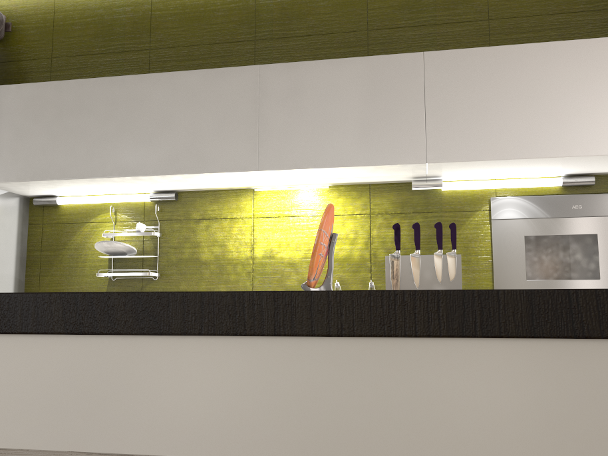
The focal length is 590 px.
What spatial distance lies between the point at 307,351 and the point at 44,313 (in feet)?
1.13

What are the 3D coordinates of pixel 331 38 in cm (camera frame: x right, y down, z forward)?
(12, -85, 266)

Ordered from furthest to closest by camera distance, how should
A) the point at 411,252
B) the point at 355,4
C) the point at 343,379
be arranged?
1. the point at 355,4
2. the point at 411,252
3. the point at 343,379

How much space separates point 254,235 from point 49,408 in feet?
6.19

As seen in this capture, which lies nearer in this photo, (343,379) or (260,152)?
(343,379)

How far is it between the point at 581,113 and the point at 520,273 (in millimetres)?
663

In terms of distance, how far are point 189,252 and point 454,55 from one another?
4.58ft

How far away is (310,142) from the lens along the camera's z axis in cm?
227

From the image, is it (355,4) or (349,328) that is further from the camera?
(355,4)

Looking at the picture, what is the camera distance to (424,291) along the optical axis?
0.66 metres

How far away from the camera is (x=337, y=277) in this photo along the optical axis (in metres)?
2.52

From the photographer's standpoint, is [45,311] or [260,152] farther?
[260,152]

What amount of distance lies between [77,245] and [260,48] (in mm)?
1256

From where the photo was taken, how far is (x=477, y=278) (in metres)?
2.40

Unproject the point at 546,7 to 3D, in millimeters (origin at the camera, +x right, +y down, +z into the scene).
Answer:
(1026, -932, 2483)

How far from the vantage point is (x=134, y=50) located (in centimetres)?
286

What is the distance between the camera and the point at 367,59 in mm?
2264

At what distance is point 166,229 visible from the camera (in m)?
2.70

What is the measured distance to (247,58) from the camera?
2.73 meters

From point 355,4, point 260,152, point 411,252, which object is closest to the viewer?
point 260,152

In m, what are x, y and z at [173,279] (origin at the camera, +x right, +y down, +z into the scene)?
(-0.59, 0.23, 2.67)

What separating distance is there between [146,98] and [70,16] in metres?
0.89

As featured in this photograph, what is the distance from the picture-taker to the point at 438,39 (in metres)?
2.56
